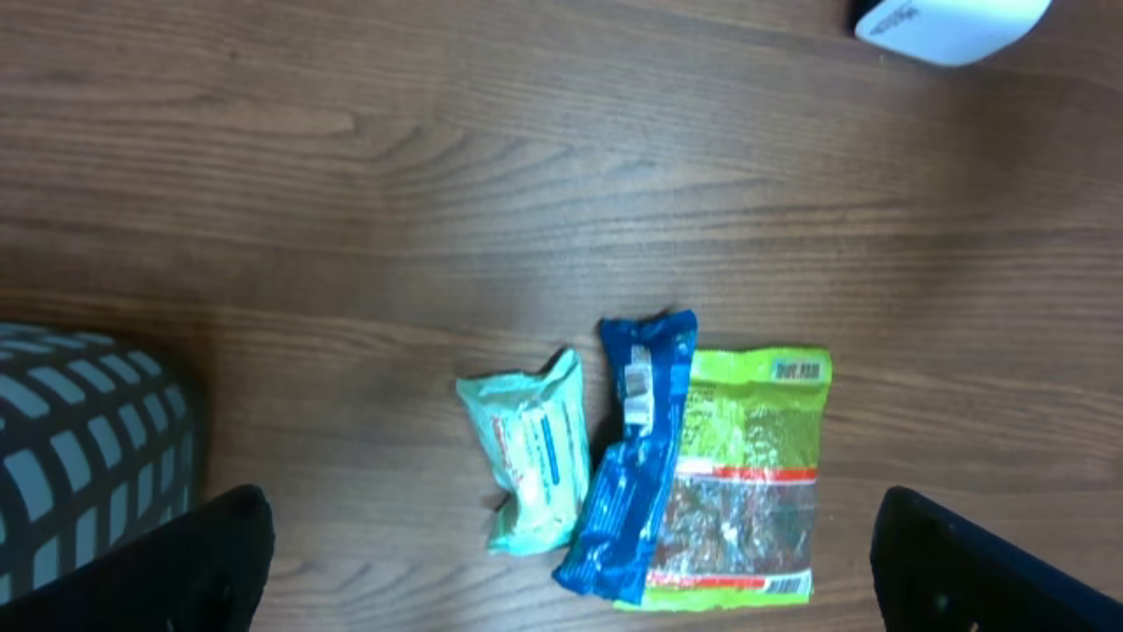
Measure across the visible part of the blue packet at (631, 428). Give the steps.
Actual size ≈ 17.9 cm
Edges: (600, 595), (652, 320)
Size in the image = √((652 - 600)² + (595 - 320)²) = 280 px
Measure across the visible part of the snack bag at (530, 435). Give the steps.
Actual size ≈ 11.3 cm
Edges: (518, 373), (552, 547)
Size in the image = √((552 - 518)² + (547 - 373)²) = 177 px
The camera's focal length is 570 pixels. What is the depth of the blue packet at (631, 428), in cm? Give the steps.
Depth = focal length · actual size / size in the image = 570 · 17.9 / 280 = 36.4 cm
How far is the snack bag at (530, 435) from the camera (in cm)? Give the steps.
Depth = focal length · actual size / size in the image = 570 · 11.3 / 177 = 36.4 cm
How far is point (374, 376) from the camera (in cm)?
36.0
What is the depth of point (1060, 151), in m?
0.41
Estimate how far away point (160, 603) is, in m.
0.07
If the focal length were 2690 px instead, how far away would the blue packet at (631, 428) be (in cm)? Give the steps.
Depth = focal length · actual size / size in the image = 2690 · 17.9 / 280 = 172.0 cm
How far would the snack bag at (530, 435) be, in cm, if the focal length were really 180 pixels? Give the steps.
Depth = focal length · actual size / size in the image = 180 · 11.3 / 177 = 11.5 cm
